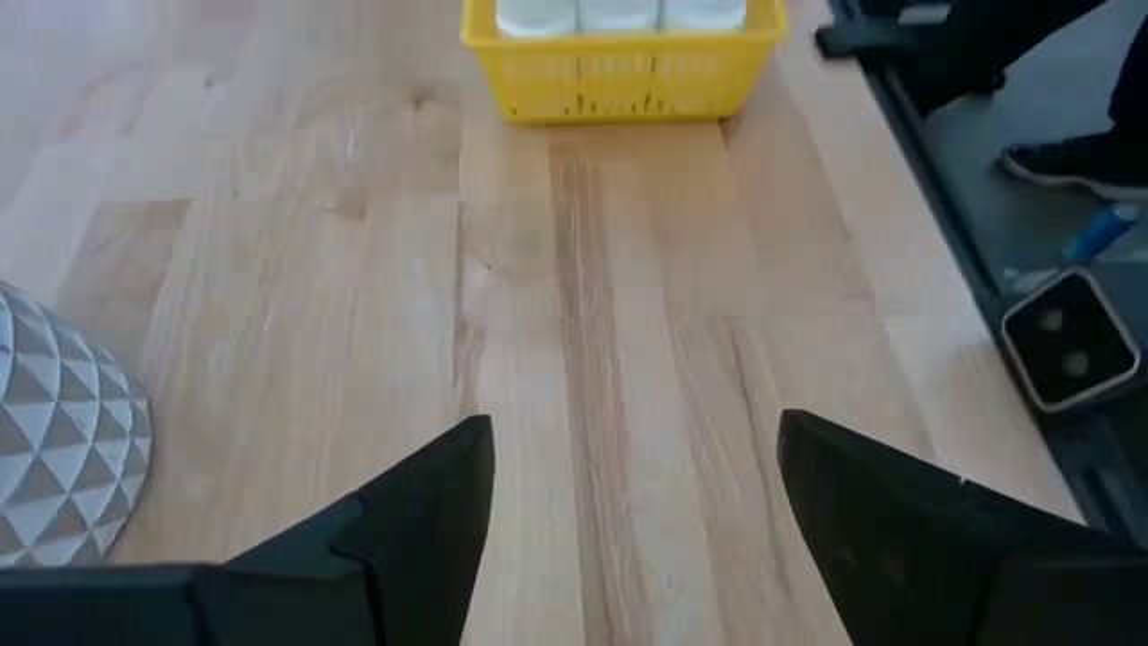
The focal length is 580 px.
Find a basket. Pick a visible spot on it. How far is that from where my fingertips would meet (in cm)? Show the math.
Where the fingertips would meet: at (632, 430), depth ~ 11.0 cm
Basket: at (659, 74), depth ~ 28.9 cm
Ahead = object depth - fingertip depth = 28.9 - 11.0 = 17.9 cm
Right of the fingertips ~ 3.0 cm
Down from the fingertips ~ -14.6 cm
Straight-line distance = sqrt(ahead**2 + right**2 + down**2) = sqrt(17.9**2 + 3.0**2 + (-14.6)**2) = 23.3 cm
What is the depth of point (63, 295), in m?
0.269
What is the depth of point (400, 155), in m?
0.311
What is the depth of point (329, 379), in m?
0.245
